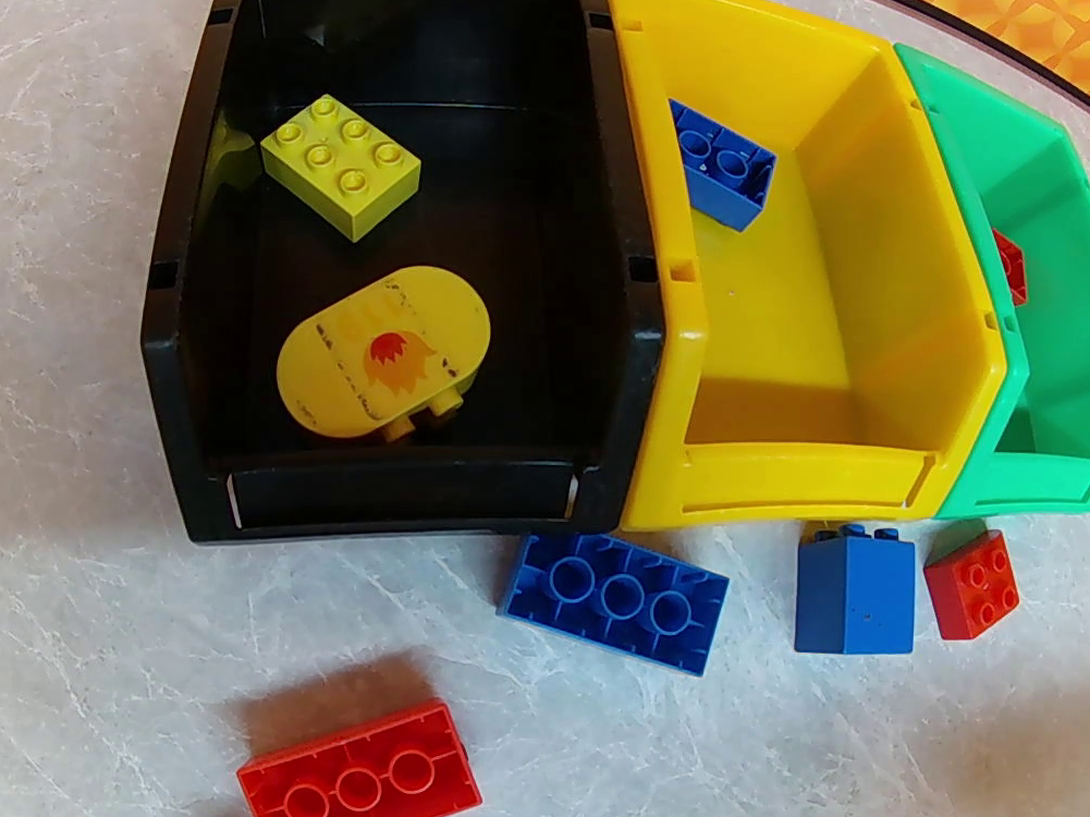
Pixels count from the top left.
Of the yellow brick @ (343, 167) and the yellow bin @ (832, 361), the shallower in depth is the yellow brick.
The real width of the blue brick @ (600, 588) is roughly 3.1 cm.
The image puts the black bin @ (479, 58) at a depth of 22.2 cm.
